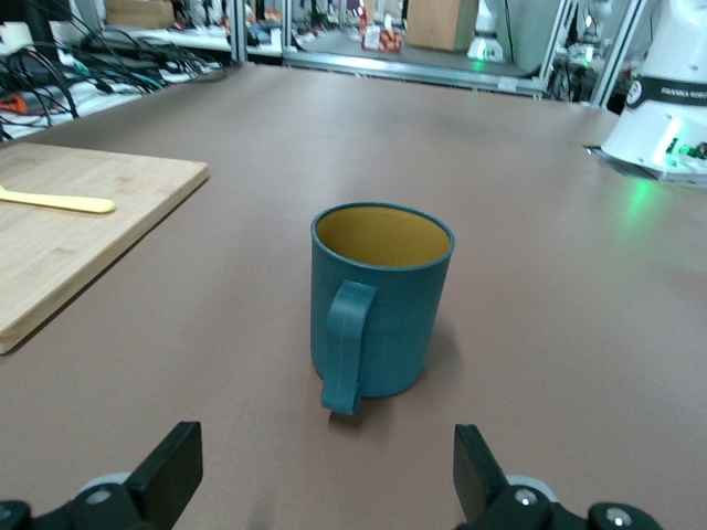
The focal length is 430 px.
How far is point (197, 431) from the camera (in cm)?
14.6
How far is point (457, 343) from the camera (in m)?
0.31
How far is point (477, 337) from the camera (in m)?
0.32
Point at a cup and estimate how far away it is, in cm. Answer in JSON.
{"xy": [381, 299], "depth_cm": 21.5}
